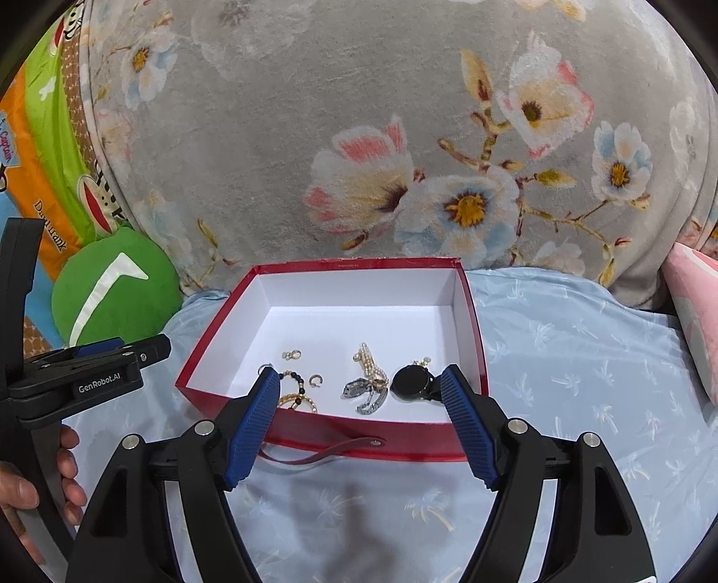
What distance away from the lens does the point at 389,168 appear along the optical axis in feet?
1.222

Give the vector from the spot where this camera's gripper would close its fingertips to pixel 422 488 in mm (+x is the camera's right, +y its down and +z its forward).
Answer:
(61, 149, 98)

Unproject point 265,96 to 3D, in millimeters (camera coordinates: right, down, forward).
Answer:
(-135, -291, 298)

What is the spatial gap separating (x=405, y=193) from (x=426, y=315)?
0.190m

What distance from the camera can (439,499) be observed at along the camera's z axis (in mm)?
213

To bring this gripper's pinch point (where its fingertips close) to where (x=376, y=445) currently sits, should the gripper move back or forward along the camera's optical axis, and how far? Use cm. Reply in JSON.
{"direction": "forward", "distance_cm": 11.1}

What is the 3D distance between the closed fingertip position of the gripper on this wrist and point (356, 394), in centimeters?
21.3

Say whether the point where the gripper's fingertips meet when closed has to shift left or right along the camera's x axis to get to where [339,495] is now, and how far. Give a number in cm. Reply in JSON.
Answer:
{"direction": "left", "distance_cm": 2.2}

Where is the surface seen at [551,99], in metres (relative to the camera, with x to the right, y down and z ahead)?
(0.276, -0.292, 0.248)

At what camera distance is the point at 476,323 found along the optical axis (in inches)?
10.78

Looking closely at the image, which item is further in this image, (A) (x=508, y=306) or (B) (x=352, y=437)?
(A) (x=508, y=306)

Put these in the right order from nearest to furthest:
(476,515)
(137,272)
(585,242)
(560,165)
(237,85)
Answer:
1. (476,515)
2. (237,85)
3. (560,165)
4. (585,242)
5. (137,272)

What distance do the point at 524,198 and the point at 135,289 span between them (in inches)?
30.94

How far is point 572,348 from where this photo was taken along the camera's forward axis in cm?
33.1

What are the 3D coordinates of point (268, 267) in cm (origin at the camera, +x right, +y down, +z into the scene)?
(-14.9, -5.6, 43.3)

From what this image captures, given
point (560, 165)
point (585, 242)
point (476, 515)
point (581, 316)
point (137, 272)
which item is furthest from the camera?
point (137, 272)

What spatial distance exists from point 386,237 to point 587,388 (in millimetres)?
403

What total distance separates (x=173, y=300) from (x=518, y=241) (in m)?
0.746

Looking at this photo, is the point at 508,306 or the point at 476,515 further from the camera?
the point at 508,306

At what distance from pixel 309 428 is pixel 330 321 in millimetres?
218

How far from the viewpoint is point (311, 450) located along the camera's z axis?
27.5 centimetres

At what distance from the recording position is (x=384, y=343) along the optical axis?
390 mm

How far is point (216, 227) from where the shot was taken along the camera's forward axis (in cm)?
46.6

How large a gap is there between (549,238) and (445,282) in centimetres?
23.1

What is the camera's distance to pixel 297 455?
10.69 inches

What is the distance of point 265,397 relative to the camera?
95 mm

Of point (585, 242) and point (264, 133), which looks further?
point (585, 242)
